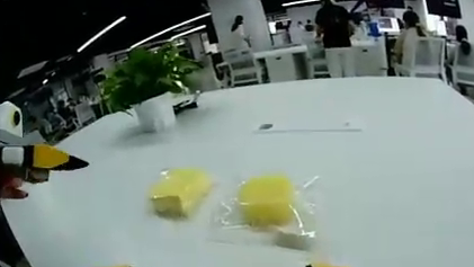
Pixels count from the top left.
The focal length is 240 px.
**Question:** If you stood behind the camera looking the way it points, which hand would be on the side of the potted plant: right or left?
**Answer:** left

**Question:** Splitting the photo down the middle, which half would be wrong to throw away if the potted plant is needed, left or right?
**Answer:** left

